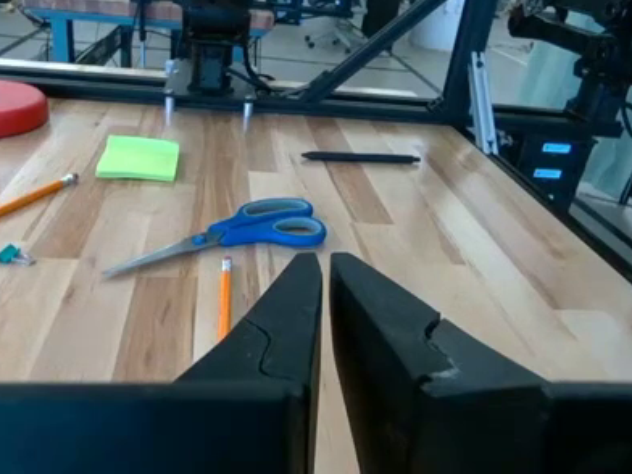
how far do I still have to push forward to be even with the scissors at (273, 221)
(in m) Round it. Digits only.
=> 0.32
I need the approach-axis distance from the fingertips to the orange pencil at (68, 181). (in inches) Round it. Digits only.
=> 14
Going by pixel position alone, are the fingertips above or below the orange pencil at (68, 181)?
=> below
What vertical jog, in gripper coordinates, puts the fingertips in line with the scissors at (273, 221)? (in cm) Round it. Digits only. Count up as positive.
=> -12
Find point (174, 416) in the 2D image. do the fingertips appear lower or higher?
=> higher
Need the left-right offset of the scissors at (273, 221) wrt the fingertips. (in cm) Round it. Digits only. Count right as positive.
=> -2
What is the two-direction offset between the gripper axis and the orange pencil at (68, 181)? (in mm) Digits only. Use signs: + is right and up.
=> -215, -105
